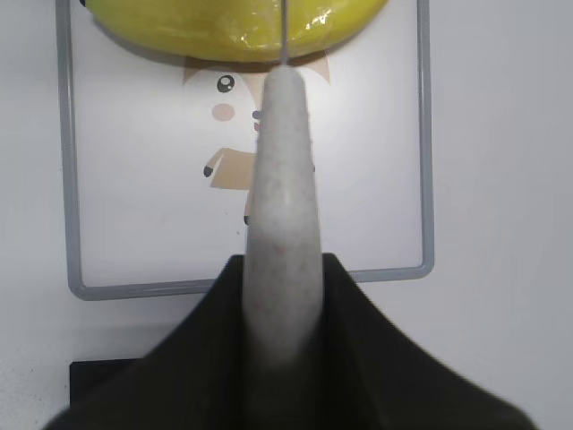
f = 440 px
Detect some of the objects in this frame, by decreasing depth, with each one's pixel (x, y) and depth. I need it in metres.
white cutting board: [146, 138], 0.262 m
yellow banana: [245, 30], 0.238 m

